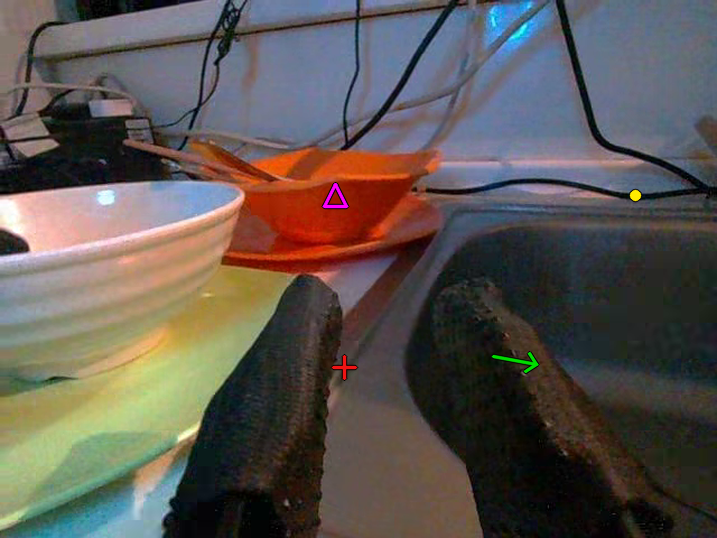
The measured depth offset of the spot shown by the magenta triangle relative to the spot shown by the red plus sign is 12 cm.
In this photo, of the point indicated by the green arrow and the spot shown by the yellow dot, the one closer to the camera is the point indicated by the green arrow.
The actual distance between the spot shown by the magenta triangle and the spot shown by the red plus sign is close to 15 cm.
